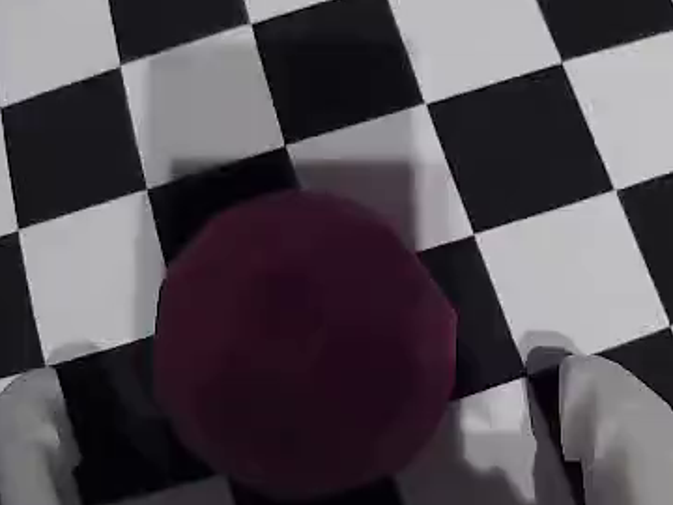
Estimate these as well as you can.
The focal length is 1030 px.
Say the depth of the spot at column 288, row 309.
Approx. 10.1 centimetres.

For the spot at column 214, row 356 and the spot at column 438, row 268, whose distance to the camera is larger?
The spot at column 438, row 268.

Estimate depth: the spot at column 344, row 378.
Approx. 10.2 centimetres.

Distance of the spot at column 195, row 346 from the lens?
Approx. 10.3 centimetres.

Compute the depth of the spot at column 318, row 152 in camera coordinates.
Approx. 14.0 centimetres.

What distance is the spot at column 397, row 129 from the camera at?
Approx. 14.0 centimetres.

how far is the spot at column 344, row 378 from the spot at column 318, row 152 in real life
Approx. 4.7 centimetres.

What is the direct line distance between the spot at column 288, row 309 and the spot at column 214, row 356?
Approx. 0.9 centimetres.

